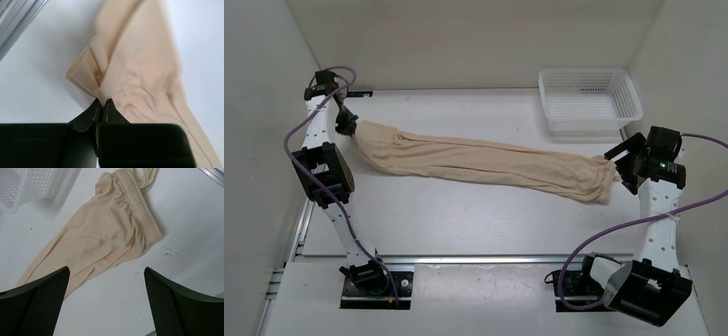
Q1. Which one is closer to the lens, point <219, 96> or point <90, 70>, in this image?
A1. Point <90, 70>

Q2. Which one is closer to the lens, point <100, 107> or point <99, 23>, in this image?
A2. Point <100, 107>

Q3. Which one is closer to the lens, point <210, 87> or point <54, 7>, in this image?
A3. Point <54, 7>

